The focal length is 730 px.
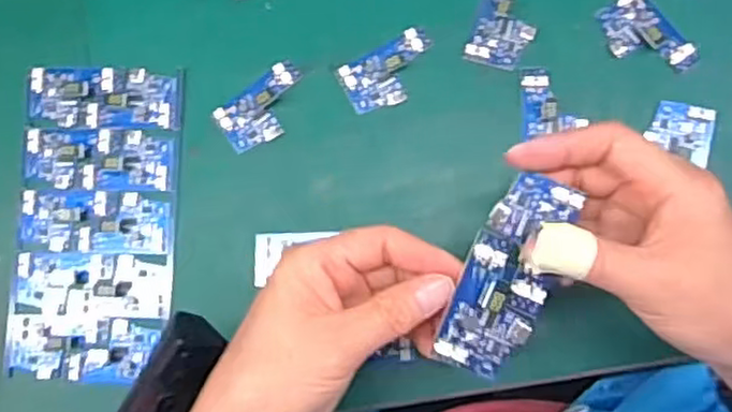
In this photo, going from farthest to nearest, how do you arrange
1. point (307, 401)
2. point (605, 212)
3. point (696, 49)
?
point (696, 49) > point (605, 212) > point (307, 401)

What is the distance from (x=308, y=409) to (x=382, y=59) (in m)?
0.22

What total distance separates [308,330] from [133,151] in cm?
20.5

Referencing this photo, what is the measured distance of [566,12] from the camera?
17.25 inches

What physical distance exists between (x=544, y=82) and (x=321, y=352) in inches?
8.72

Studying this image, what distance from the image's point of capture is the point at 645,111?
42.6cm

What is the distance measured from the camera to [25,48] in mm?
470

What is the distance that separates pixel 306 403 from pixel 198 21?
0.858 feet

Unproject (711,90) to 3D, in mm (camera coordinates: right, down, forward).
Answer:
(200, -67, 424)

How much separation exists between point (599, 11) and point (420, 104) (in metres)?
0.12

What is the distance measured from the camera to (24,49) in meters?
0.47

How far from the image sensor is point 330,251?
32.3 centimetres

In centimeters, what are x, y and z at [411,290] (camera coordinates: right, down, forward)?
(2.0, 3.7, 32.0)

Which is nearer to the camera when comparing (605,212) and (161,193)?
(605,212)

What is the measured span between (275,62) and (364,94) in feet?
0.19

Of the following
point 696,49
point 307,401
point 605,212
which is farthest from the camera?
point 696,49

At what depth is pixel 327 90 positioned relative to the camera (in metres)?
0.45

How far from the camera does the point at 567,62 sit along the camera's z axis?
43.2 centimetres

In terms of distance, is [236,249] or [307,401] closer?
[307,401]

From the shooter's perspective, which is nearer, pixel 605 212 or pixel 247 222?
pixel 605 212

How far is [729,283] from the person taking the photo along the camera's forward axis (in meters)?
0.30

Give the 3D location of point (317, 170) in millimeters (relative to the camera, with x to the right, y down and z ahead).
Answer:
(-30, -22, 445)

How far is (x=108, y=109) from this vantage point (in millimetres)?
451
